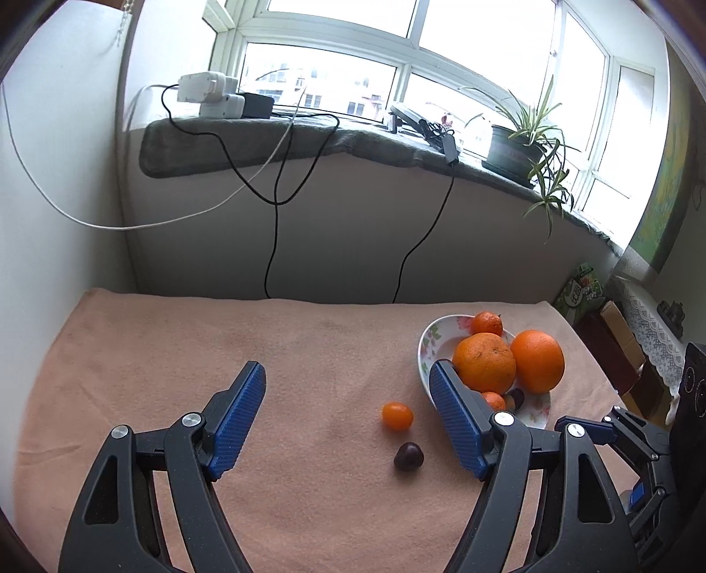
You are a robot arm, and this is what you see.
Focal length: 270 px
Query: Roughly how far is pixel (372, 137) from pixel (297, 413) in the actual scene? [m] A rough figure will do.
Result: 0.37 metres.
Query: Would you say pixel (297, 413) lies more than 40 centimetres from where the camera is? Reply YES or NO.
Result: NO.
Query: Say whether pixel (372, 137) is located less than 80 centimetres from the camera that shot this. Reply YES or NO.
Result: YES.
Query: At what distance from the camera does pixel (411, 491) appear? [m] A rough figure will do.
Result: 0.17 metres.
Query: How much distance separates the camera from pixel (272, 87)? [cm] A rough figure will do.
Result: 84 centimetres.
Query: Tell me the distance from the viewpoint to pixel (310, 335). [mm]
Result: 285 millimetres.
